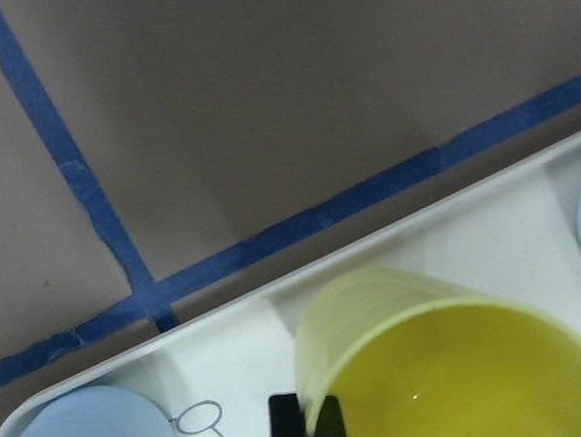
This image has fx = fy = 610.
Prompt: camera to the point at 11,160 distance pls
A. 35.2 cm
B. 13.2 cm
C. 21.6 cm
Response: C.

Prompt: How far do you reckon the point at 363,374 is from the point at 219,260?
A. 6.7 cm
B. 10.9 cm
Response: A.

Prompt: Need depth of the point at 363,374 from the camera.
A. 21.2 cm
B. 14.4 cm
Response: A.

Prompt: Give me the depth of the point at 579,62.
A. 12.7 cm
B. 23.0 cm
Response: B.

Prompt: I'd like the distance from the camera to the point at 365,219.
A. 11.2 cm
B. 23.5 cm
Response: B.

